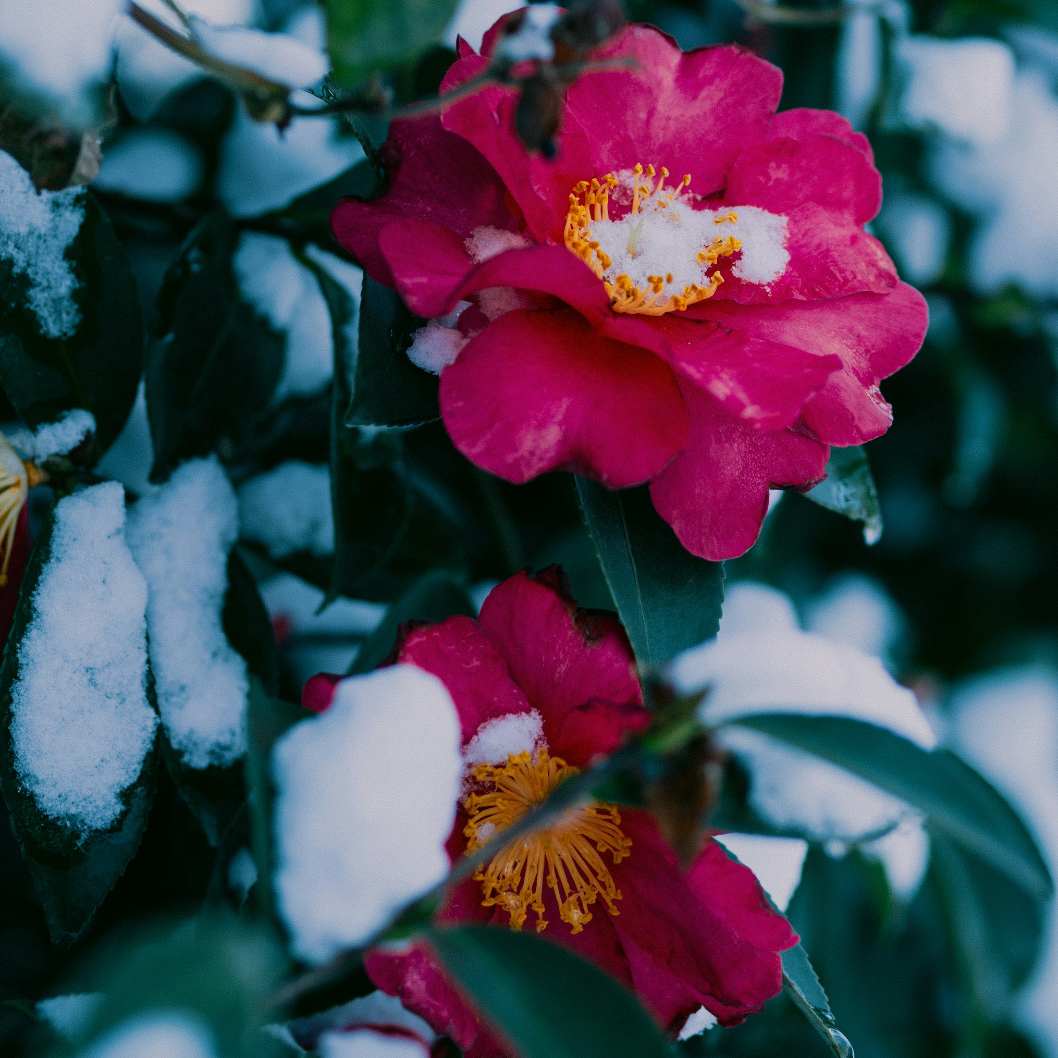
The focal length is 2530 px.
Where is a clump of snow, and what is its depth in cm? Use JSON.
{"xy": [85, 666], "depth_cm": 33.1}
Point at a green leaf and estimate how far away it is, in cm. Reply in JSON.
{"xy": [46, 832], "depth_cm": 32.4}
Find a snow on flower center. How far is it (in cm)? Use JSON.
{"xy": [669, 240], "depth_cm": 33.2}
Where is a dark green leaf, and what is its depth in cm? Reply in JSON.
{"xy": [920, 788], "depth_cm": 28.8}
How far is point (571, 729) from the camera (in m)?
0.33
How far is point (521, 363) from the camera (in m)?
0.31
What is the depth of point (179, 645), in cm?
34.4
